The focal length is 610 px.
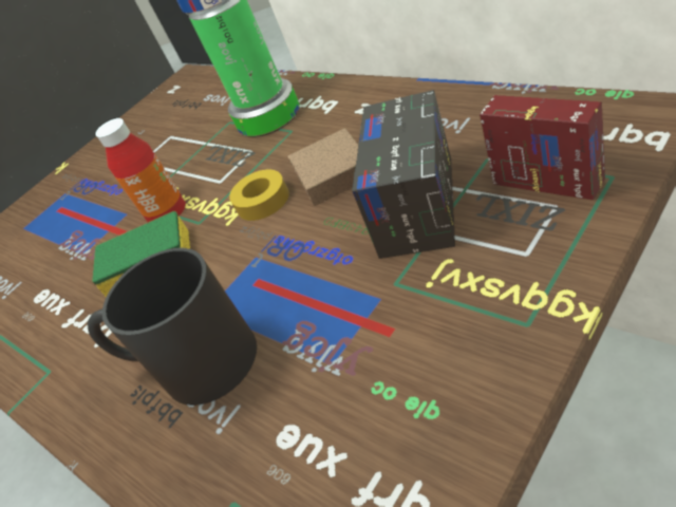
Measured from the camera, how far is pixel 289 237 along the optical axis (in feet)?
1.944

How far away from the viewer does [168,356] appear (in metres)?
0.438

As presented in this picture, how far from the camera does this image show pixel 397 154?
19.40 inches

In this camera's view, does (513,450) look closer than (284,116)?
Yes

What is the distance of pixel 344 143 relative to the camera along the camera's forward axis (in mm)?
636

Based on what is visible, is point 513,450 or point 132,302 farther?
point 132,302

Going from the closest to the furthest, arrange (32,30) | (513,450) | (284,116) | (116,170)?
1. (513,450)
2. (116,170)
3. (284,116)
4. (32,30)

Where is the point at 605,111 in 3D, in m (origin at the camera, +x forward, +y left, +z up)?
(0.572, -0.250, 0.132)

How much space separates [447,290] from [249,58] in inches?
14.70

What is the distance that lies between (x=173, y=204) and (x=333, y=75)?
282 mm

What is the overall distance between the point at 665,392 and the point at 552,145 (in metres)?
0.803

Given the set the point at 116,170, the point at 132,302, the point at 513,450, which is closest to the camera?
the point at 513,450

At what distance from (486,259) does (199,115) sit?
1.688 ft

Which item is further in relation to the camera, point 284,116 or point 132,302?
point 284,116

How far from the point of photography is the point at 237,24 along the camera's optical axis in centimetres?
66.4

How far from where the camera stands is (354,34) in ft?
3.469

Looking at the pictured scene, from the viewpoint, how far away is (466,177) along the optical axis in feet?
1.868

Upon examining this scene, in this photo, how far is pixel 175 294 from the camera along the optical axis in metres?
0.507

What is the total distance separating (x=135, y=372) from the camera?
0.529 m

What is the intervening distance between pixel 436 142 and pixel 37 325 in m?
0.437

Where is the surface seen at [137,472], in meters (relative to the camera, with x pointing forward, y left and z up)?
(0.453, 0.148, -0.162)

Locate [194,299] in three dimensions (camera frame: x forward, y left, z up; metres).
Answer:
(0.428, 0.100, -0.032)

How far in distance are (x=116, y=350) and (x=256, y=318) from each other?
0.116m
